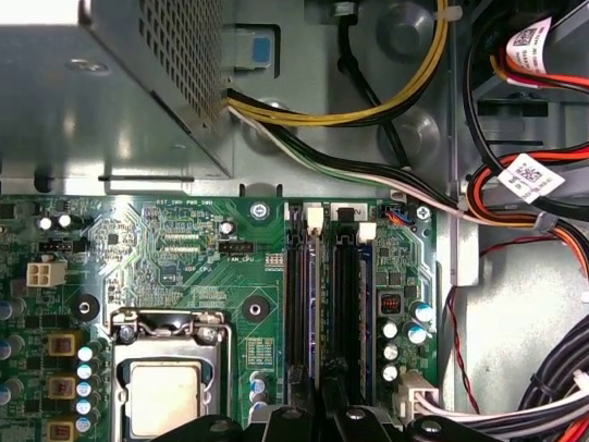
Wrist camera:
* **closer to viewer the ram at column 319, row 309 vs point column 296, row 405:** point column 296, row 405
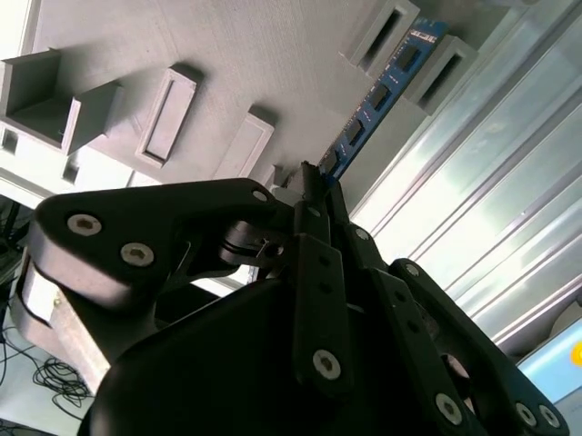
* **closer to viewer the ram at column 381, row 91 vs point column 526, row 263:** the ram at column 381, row 91
